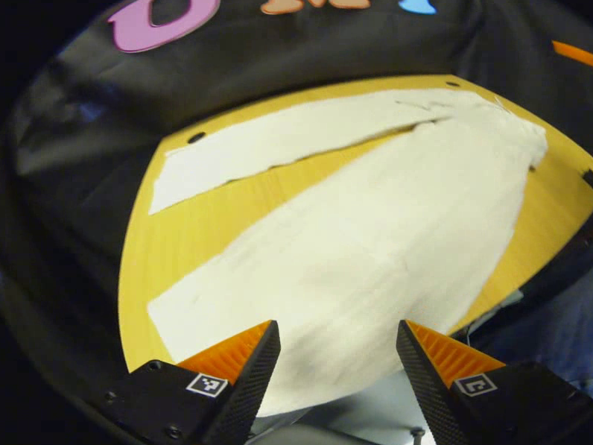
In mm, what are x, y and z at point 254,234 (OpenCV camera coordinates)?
(-46, 14, 254)

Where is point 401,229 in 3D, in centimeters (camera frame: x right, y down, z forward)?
(10.3, 0.8, 21.8)

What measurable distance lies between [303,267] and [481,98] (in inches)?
26.40

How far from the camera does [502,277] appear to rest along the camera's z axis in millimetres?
163

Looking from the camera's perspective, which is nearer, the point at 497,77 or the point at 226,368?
the point at 226,368

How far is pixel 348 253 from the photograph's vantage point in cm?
21.4

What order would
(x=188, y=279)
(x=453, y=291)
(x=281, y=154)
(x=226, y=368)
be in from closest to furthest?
(x=226, y=368), (x=453, y=291), (x=188, y=279), (x=281, y=154)

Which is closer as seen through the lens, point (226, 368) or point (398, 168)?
point (226, 368)

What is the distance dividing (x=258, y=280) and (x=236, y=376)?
13.6cm

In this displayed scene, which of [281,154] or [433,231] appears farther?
[281,154]

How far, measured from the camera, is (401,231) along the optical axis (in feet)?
0.710

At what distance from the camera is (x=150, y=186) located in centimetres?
39.3

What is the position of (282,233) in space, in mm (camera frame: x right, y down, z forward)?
(-15, 13, 246)

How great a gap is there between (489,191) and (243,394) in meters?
0.332

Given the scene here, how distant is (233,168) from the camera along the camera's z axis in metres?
0.365

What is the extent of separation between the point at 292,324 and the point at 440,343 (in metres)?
0.121

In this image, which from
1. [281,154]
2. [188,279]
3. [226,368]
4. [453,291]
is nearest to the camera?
[226,368]

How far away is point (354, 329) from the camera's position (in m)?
0.168

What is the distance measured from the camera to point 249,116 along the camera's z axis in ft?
1.686

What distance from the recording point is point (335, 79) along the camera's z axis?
558 mm

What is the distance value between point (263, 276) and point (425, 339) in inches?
6.09

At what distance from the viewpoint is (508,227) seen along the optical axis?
191 mm

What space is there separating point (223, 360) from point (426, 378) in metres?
0.093
